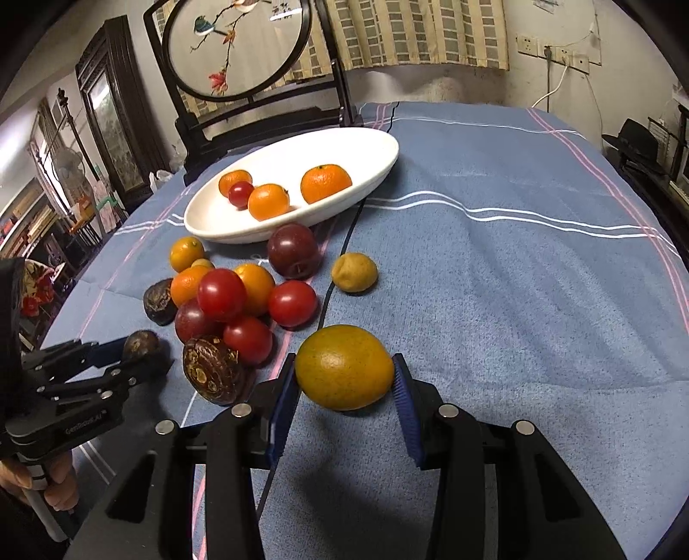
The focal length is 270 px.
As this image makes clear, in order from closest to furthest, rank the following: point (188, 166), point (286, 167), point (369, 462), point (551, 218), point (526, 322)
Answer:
point (369, 462) < point (526, 322) < point (551, 218) < point (286, 167) < point (188, 166)

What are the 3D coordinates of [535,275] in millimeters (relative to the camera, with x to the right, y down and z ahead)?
(131, -12, 149)

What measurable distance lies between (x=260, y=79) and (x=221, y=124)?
1030 millimetres

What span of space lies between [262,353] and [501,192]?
0.252 metres

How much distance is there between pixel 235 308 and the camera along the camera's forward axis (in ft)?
0.442

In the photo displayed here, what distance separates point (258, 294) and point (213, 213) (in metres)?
0.194

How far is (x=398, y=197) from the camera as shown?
0.234 metres

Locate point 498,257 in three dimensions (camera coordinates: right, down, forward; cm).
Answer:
(10.9, -2.5, 16.5)

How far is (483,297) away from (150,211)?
1.814 feet

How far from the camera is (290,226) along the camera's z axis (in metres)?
0.183

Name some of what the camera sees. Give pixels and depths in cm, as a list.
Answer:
- yellow-green fruit (345, 366): 9.9 cm
- white oval plate (370, 155): 28.6 cm
- dark wooden screen stand (259, 104): 36.9 cm
- small tan fruit (354, 272): 16.2 cm

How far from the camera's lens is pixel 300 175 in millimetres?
306

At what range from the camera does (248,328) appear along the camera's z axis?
14.1cm

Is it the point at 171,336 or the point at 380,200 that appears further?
the point at 380,200

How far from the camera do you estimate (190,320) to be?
0.469 ft

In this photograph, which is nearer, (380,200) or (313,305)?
(313,305)

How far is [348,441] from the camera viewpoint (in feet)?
0.377

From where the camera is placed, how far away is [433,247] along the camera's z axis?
183 mm
